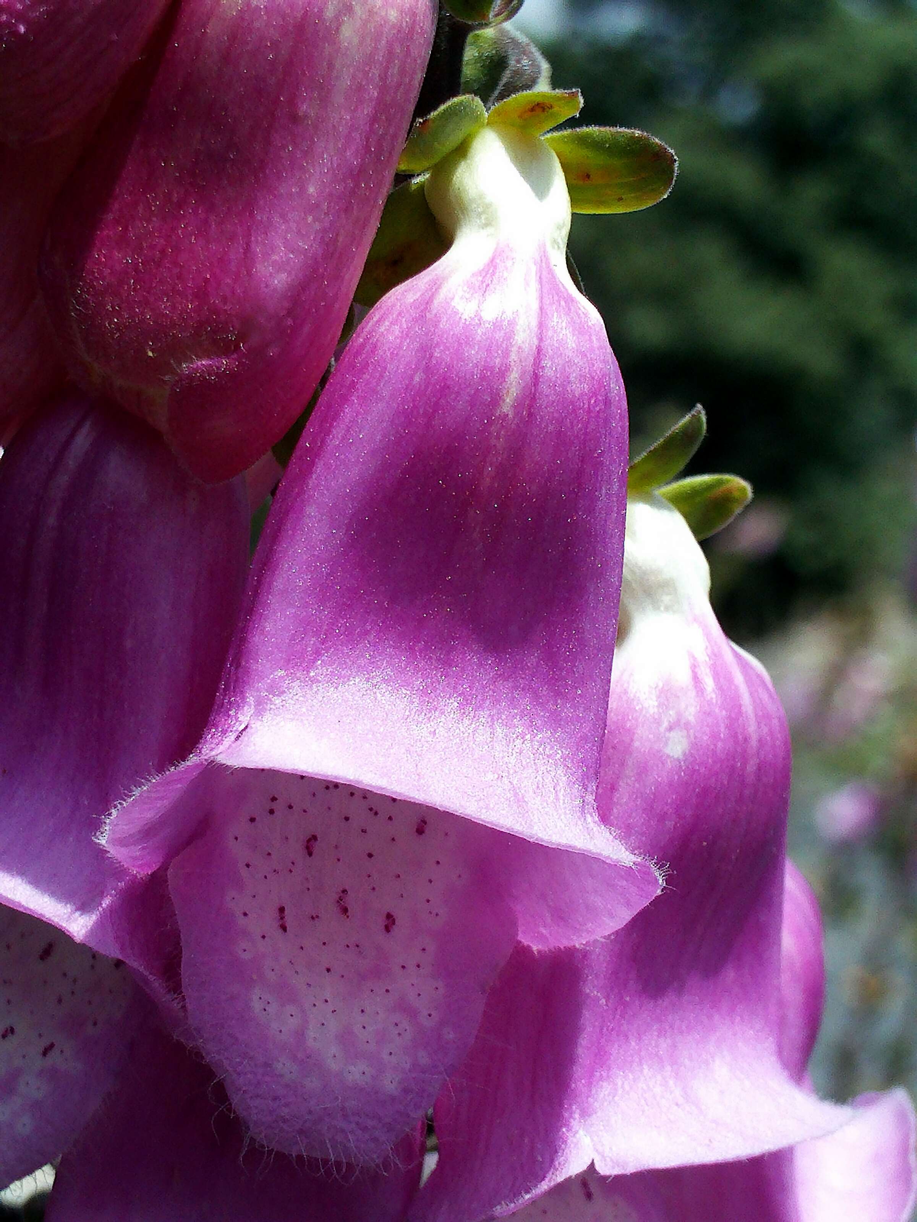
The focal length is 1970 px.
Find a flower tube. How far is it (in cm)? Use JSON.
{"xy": [415, 686], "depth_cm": 8.7}
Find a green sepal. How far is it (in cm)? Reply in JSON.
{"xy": [614, 168], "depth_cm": 10.1}
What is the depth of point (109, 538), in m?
0.09
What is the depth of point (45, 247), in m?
0.09
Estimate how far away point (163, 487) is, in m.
0.09
